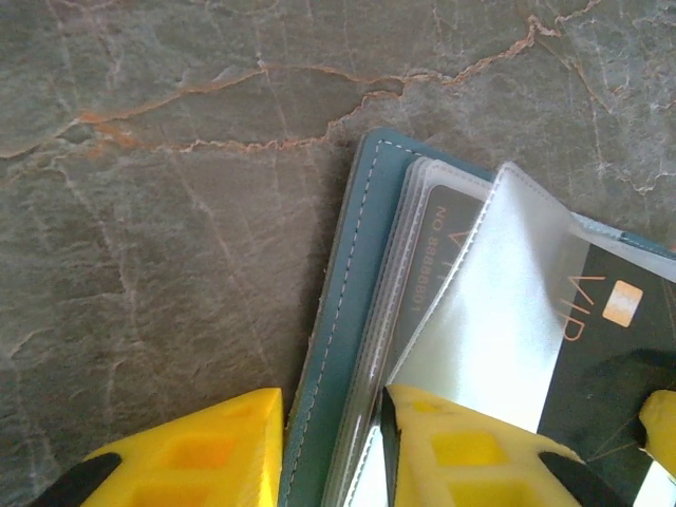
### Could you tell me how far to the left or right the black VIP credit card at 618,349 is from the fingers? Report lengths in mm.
95mm to the right

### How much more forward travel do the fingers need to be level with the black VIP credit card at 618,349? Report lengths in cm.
4.3cm

